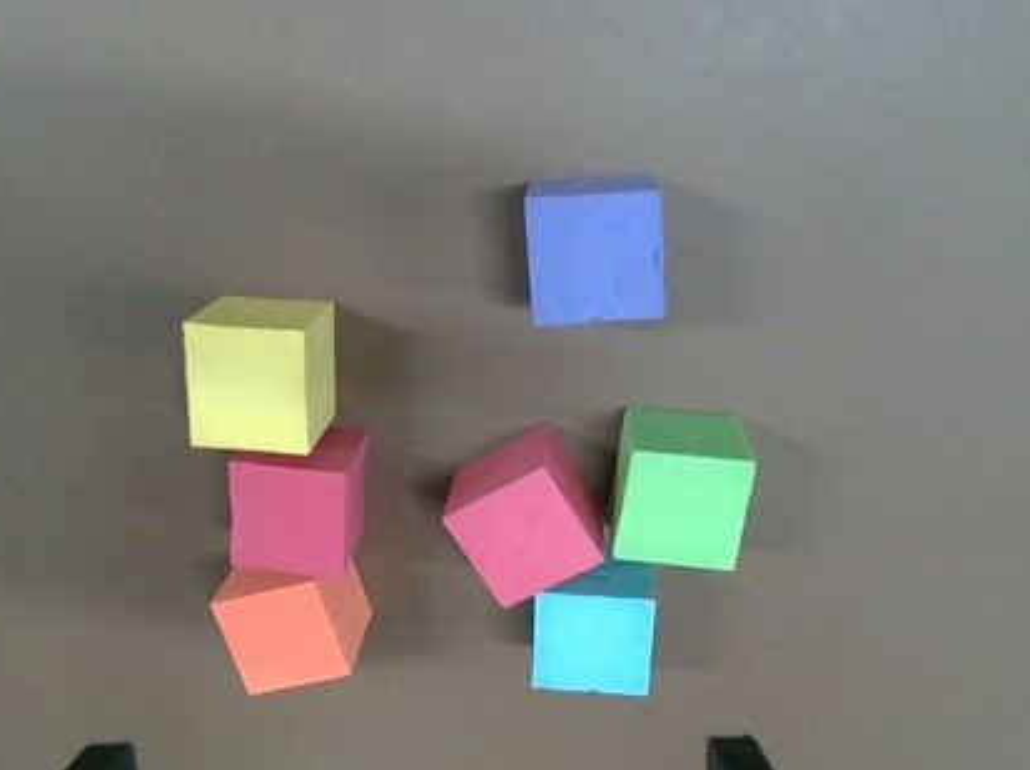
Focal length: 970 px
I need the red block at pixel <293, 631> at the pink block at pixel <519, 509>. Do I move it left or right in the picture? right
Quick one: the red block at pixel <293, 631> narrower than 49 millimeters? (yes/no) no
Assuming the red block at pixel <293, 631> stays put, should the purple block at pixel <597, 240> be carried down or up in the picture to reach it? down
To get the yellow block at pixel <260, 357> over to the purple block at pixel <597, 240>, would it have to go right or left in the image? right
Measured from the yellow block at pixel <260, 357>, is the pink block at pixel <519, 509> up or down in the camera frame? down
